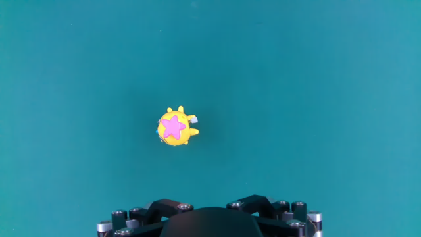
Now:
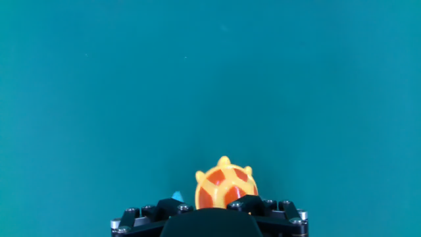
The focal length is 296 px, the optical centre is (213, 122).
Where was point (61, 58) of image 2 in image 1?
[52, 26]
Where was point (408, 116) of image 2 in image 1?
[335, 84]
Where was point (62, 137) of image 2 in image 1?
[61, 97]
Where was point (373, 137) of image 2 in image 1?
[308, 100]
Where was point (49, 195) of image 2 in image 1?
[54, 143]
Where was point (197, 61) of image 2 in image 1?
[172, 33]
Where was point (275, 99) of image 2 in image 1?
[236, 68]
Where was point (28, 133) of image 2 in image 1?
[30, 94]
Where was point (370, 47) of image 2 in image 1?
[314, 26]
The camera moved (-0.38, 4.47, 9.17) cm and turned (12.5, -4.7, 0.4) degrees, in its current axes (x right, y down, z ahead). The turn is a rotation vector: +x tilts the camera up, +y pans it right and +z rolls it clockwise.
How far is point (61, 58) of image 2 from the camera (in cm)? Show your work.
Match in image 1: (52, 26)
Lens distortion: small
With the camera's turn undone = (52, 26) rotated by (-12.5, 4.7, -0.4) degrees = (88, 97)
Parallax in y = 97 - 58 = 39 px
Pixels from centre = 97 - 122 = -25 px
Depth = (focal length * move down - pixels from centre * move ahead) / parallax = (296 * 4.47 - (-25) * 9.17) / 39 = (1323.12 - (-229.25)) / 39 = 1552.37 / 39 = 39.8 cm
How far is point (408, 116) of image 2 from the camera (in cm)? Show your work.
Match in image 1: (335, 84)
Lens distortion: small
With the camera's turn undone = (335, 84) rotated by (-12.5, 4.7, -0.4) degrees = (364, 148)
Parallax in x = 364 - 408 = -44 px
Pixels from centre = 364 - 213 = 151 px
Depth = (focal length * move right - pixels from centre * move ahead) / parallax = (296 * (-0.38) - 151 * 9.17) / (-44) = (-112.48 - 1384.67) / (-44) = -1497.15 / (-44) = 34.0 cm
